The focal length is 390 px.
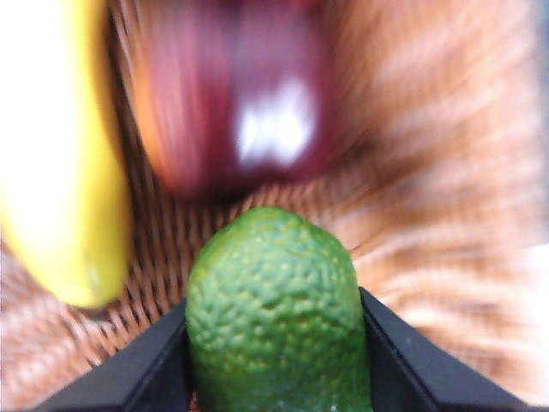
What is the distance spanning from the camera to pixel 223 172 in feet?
0.433

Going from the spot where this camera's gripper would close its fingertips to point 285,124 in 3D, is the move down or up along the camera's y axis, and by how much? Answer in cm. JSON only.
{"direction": "up", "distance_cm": 5.7}

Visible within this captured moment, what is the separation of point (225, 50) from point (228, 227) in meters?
0.057

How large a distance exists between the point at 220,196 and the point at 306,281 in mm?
66

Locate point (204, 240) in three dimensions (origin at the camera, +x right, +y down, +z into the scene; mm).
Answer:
(-35, 16, 178)

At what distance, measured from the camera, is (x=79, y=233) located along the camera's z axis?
14.0 cm

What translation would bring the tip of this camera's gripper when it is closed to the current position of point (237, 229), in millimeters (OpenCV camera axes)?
(-13, -24, -20)

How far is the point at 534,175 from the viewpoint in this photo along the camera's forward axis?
0.644 ft

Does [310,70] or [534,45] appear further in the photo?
[534,45]

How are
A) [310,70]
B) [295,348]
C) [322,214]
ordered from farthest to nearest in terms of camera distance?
[322,214] → [310,70] → [295,348]

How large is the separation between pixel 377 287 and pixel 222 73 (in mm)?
126

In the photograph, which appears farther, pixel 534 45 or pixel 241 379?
pixel 534 45

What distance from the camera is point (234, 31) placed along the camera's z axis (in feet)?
0.403

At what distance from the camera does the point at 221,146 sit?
0.417 feet

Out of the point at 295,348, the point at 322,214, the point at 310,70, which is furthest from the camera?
the point at 322,214

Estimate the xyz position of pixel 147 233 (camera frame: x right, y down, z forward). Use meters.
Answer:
(-0.060, 0.012, 0.176)

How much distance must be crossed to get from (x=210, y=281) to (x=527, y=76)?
188 mm

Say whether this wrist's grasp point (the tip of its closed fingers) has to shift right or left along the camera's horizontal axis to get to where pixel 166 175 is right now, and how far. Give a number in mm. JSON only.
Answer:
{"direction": "left", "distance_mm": 40}

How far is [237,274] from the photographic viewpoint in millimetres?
89

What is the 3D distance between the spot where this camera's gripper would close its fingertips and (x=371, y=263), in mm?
80

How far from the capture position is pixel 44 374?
0.564 feet

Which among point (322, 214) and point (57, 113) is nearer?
point (57, 113)

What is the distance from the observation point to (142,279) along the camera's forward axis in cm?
17.9

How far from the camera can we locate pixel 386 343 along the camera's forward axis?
0.290 ft

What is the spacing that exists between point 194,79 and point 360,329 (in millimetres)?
89

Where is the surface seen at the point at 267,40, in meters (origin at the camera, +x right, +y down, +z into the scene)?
(-0.004, -0.053, 0.125)

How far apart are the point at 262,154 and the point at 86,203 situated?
0.215ft
